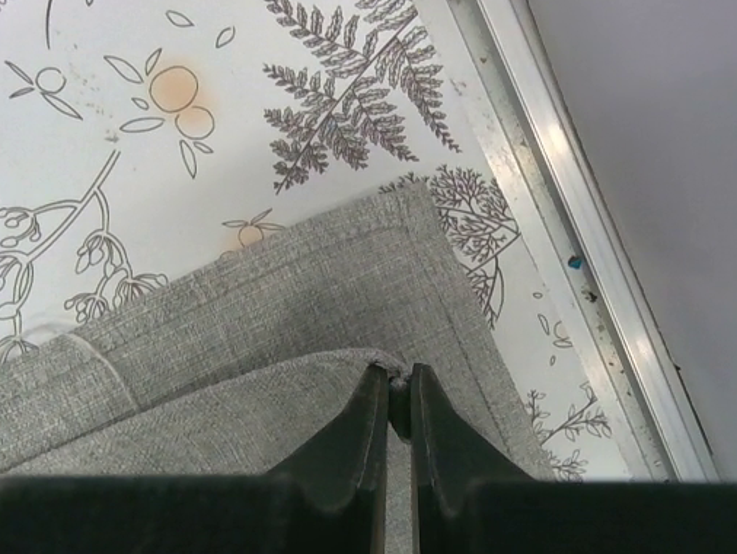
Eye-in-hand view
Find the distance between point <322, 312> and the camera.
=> 16.4 cm.
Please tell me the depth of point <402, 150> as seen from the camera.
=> 16.5 cm.
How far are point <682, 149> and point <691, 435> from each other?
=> 10.2 cm.
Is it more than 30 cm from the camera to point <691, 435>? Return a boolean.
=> False
